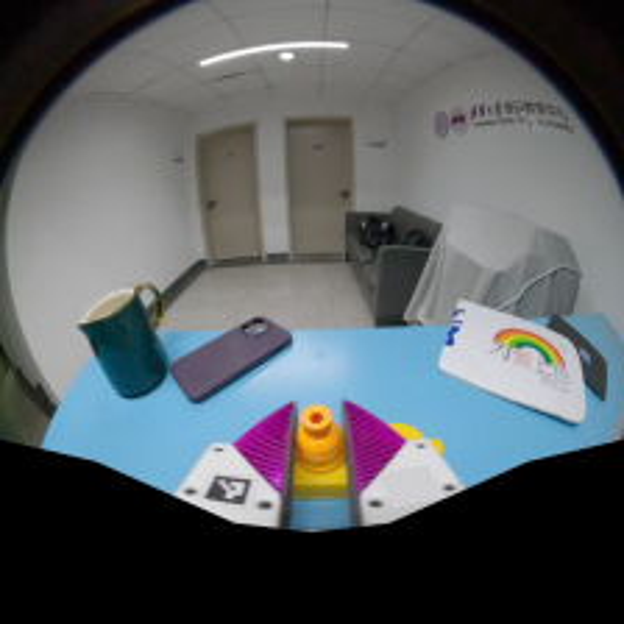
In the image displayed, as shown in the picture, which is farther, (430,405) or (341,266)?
(341,266)

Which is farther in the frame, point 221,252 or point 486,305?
point 221,252

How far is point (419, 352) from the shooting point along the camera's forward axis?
0.307 m

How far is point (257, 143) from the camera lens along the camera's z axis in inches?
106.06

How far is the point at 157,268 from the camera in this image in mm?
2257

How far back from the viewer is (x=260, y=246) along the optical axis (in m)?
3.461

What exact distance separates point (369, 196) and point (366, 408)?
3414 millimetres

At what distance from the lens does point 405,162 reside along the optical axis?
260.1 centimetres

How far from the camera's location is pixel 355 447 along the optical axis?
0.102m

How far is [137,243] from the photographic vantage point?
6.157ft

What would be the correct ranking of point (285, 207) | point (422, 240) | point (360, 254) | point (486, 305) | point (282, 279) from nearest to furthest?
1. point (486, 305)
2. point (422, 240)
3. point (360, 254)
4. point (282, 279)
5. point (285, 207)

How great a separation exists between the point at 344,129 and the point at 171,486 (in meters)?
3.766

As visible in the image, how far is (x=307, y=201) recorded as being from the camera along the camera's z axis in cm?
318.0

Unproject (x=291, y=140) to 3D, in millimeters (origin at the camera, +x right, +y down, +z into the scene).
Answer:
(-296, -2357, 2755)

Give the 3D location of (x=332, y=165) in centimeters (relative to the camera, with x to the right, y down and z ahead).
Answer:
(28.3, -202.2, 295.1)

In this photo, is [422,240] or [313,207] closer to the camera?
[422,240]

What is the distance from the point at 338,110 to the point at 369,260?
237.6 centimetres

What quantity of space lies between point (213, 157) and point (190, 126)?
712mm

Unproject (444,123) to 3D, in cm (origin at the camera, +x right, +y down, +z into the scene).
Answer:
(128.2, -182.2, 152.9)

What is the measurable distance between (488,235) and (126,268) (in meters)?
2.576

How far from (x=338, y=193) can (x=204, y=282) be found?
7.110 ft

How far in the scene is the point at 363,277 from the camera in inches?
82.15

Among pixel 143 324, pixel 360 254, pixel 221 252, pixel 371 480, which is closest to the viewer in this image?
pixel 371 480
